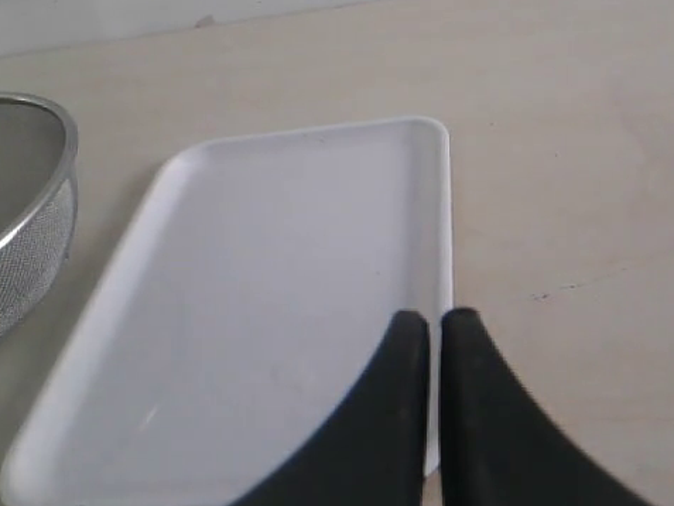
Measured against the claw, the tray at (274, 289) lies left.
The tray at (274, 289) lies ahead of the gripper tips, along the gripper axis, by 9.5 inches.
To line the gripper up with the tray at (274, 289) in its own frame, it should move 3.5 inches to the left and 4.8 inches down.
